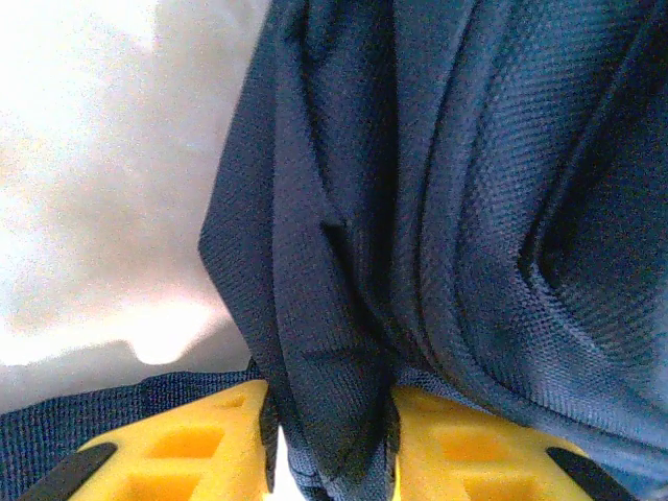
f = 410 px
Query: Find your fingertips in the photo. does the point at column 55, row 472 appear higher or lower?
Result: lower
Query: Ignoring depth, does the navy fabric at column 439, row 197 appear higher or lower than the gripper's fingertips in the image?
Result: higher
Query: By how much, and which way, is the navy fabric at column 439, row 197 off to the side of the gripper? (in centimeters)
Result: right by 1.5 centimeters
